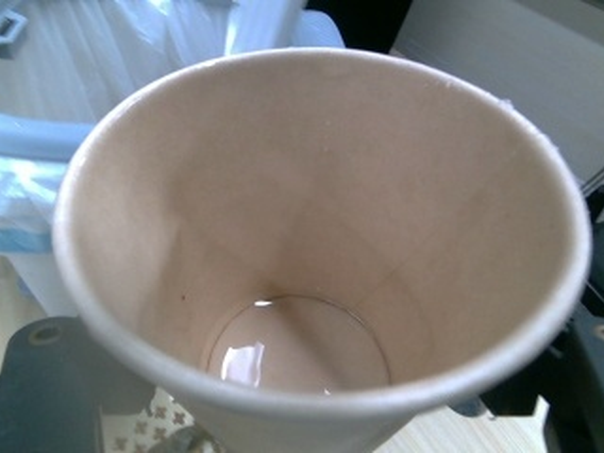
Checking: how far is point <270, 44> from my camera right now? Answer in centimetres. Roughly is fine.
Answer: 22 cm
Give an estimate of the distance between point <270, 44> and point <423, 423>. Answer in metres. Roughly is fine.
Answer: 0.32 m
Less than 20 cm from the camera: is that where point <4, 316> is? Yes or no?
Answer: no
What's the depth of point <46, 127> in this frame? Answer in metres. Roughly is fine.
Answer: 0.15 m
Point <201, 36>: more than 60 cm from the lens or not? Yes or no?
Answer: no
